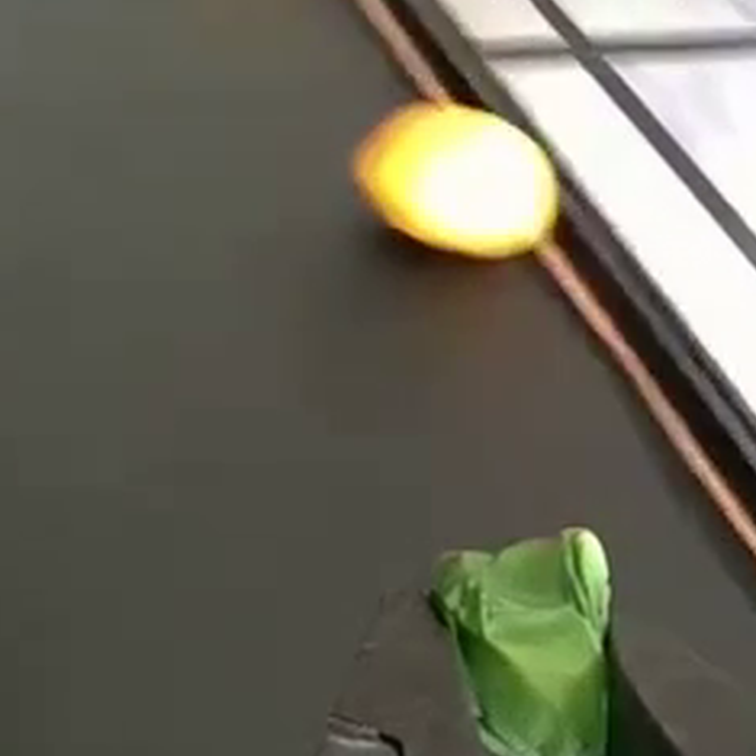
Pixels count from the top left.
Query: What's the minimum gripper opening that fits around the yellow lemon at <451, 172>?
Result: 60 millimetres.
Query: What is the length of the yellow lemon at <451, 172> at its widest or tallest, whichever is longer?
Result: 84 millimetres.
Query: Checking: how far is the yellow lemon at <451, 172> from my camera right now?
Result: 430 millimetres.
